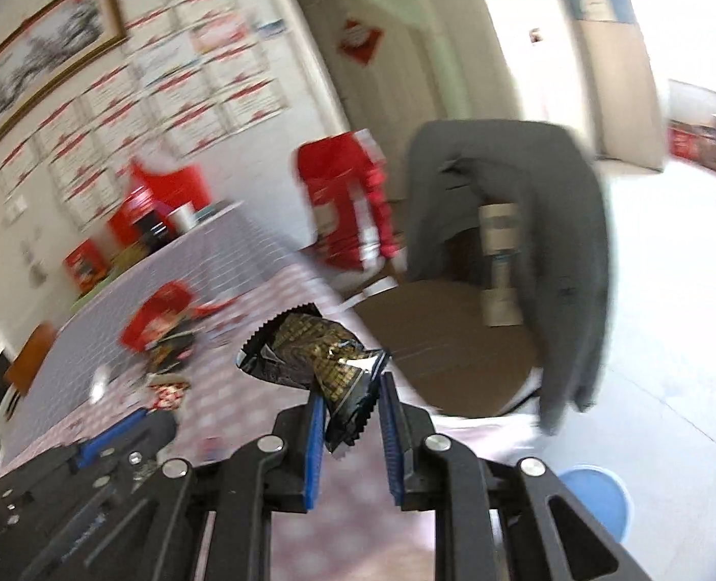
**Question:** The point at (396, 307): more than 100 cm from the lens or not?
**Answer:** no

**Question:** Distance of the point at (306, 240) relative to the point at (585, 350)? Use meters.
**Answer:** 1.303 m

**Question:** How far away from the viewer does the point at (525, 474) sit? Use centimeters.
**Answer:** 5.9 cm

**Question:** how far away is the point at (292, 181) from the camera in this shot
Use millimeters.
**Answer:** 1371 mm

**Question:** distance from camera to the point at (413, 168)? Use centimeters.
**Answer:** 68.3 cm

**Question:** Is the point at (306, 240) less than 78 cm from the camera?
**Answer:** no

